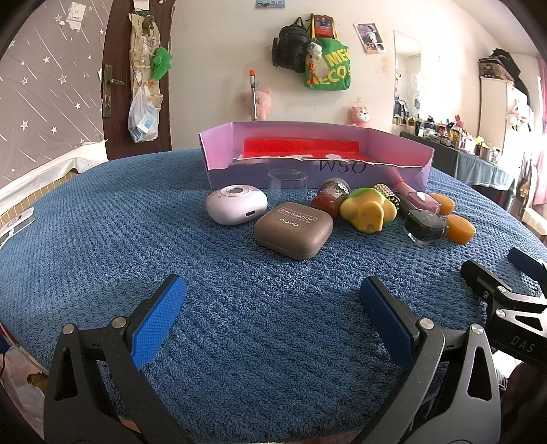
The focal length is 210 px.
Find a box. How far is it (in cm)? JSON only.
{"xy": [397, 159], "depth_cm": 32.5}
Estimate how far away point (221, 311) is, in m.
0.099
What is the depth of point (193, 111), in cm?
132.6
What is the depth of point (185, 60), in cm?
112.1
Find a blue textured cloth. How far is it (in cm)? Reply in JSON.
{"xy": [272, 350], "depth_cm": 8.0}
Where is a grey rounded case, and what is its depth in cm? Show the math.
Location: (295, 230)
Edge pixels: (263, 216), (325, 242)
Span in pixels = sqrt((325 - 263)^2 + (242 - 216)^2) = 67 px
Actual span ≈ 4.7 cm
Distance from the camera = focal length * actual span / span in pixels = 210 * 4.7 / 67 = 14.7 cm
